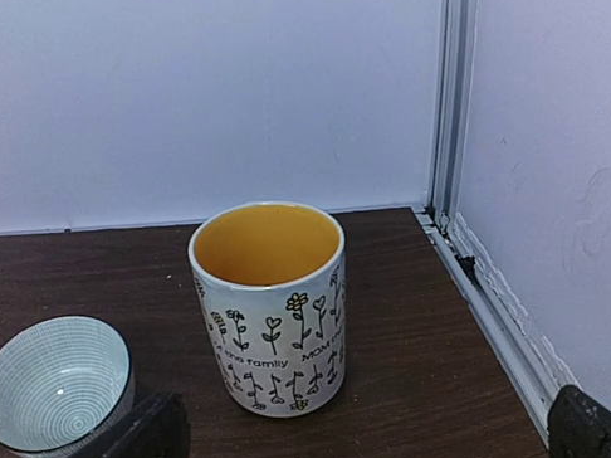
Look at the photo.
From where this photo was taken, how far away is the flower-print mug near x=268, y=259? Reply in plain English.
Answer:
I'd estimate 0.275 meters.
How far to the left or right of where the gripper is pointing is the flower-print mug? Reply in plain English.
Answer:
0.062 meters left, roughly.
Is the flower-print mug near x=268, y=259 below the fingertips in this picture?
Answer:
No.
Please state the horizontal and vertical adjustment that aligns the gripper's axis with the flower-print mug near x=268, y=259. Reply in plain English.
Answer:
Shift 0.062 meters left and 0.065 meters down.
